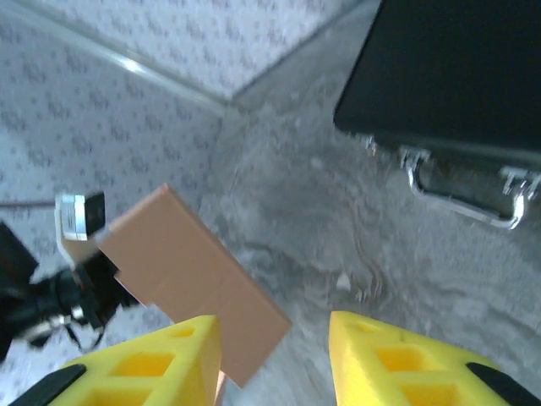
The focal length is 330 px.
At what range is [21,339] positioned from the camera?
0.34 metres

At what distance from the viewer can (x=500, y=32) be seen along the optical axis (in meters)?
0.22

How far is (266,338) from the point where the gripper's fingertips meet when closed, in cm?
8.1

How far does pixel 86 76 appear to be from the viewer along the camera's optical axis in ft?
2.49

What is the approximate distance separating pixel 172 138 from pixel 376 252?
0.67 m

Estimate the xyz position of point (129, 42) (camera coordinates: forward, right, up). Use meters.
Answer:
(0.762, -0.330, 0.374)

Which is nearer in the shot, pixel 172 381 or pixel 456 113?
pixel 172 381

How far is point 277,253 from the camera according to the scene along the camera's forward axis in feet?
1.58

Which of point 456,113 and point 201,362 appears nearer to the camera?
point 201,362

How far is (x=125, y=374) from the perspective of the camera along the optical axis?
0.07m

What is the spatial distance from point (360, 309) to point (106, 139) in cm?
69.6

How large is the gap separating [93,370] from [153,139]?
2.724 ft

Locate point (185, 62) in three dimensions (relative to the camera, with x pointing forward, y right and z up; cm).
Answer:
(79.3, -20.8, 34.1)

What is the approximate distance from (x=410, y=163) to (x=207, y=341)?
0.27 m

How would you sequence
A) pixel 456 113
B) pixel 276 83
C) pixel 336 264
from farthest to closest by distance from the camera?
pixel 276 83, pixel 336 264, pixel 456 113

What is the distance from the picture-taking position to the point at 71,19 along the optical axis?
0.72m

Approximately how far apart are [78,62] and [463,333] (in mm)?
884

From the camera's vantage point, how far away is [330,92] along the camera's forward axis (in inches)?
19.48

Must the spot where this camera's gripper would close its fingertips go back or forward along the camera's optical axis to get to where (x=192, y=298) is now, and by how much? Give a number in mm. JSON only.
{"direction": "forward", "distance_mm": 64}

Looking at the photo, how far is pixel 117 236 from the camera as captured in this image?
0.502 feet

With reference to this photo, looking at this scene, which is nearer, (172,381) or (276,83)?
(172,381)

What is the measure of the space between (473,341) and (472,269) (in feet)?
0.17

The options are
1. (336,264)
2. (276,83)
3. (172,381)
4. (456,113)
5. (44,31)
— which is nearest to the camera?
(172,381)

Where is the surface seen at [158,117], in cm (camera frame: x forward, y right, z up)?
(84.0, -28.9, 22.0)

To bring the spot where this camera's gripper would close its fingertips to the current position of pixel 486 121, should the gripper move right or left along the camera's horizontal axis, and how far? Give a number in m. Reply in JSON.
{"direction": "right", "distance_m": 0.140}

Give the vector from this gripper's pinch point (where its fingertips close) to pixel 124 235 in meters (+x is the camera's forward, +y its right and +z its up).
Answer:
(0.060, -0.070, 0.020)

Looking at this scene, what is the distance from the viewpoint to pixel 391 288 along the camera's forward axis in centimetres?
30.9
